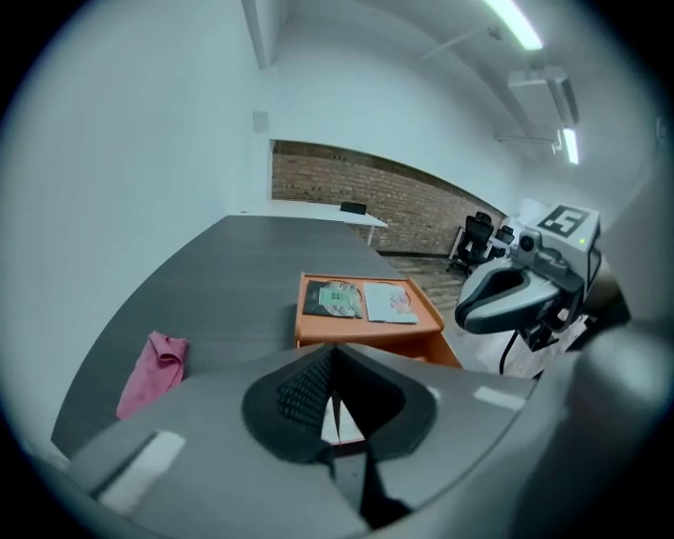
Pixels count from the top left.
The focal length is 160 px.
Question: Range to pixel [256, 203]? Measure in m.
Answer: 1.268m, roughly.

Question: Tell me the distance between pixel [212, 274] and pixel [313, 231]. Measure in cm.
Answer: They're about 51.6cm apart.

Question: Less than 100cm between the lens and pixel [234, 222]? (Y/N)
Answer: Y

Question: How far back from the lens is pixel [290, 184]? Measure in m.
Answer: 1.654m or so.

